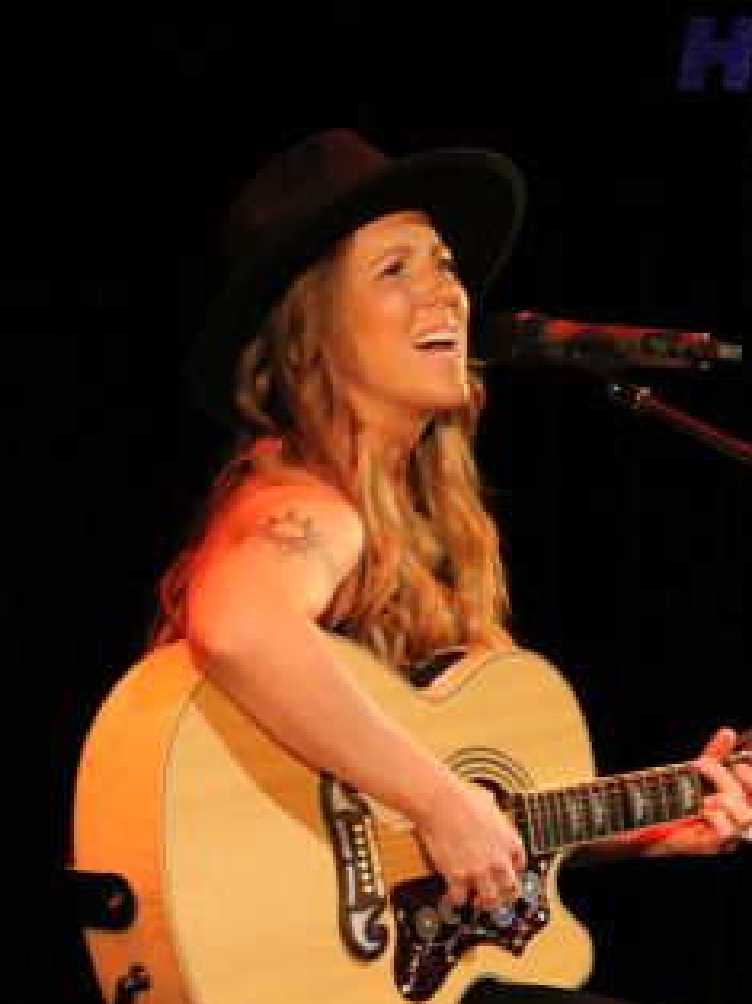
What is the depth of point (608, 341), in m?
7.492
